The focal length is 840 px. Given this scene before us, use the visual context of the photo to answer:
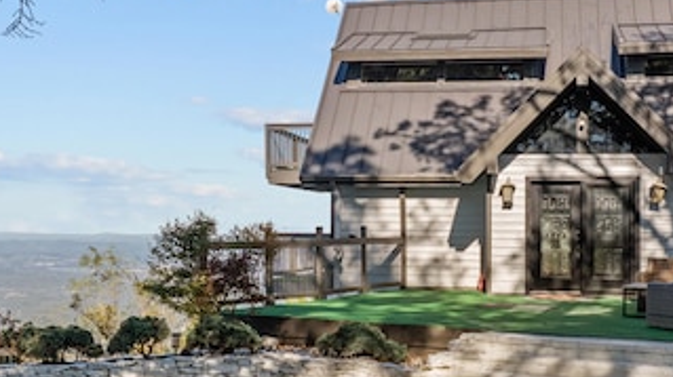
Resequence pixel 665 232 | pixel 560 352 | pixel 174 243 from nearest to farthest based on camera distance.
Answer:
pixel 560 352
pixel 174 243
pixel 665 232

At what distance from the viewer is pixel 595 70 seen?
14.4 metres

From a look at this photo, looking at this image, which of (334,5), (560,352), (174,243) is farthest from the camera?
(334,5)

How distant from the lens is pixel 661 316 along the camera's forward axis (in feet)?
35.7

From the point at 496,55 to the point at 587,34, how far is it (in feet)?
8.23

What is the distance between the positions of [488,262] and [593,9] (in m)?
7.20

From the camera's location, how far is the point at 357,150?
17.2 m

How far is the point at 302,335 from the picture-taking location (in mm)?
11789

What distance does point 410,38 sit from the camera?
18.9 m

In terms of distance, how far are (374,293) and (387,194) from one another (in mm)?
2255

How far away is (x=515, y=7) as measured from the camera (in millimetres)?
19868

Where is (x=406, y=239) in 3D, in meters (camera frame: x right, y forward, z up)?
(1.41, 17.02, -1.03)

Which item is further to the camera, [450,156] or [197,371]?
[450,156]

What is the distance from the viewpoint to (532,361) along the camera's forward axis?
982 centimetres

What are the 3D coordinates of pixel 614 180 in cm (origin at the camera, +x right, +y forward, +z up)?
(507, 1529, 15)

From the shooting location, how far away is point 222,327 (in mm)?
11223

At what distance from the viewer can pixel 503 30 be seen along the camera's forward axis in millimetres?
19081

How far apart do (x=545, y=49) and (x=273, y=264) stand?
8030 millimetres

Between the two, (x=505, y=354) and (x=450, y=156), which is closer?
(x=505, y=354)

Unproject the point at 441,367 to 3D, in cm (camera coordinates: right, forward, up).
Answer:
(127, 1008, -216)

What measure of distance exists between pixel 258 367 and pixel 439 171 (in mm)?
6876

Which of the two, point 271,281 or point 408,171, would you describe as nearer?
point 271,281

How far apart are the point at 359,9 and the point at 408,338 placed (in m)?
11.7
